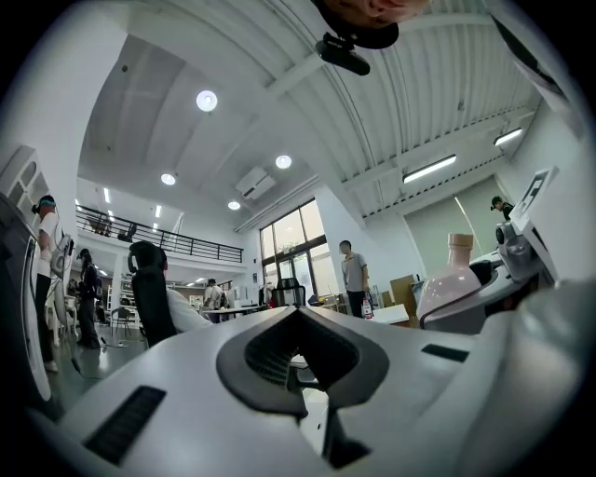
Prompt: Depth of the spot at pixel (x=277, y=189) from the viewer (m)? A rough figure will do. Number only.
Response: 5.99

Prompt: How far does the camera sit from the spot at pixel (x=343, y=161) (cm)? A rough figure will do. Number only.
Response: 202

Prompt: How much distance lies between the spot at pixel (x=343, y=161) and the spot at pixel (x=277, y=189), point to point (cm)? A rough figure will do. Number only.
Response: 436

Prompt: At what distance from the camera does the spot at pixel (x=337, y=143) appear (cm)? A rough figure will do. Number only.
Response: 172

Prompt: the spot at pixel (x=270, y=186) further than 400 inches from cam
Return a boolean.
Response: false

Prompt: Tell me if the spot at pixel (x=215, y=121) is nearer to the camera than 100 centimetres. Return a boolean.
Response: false

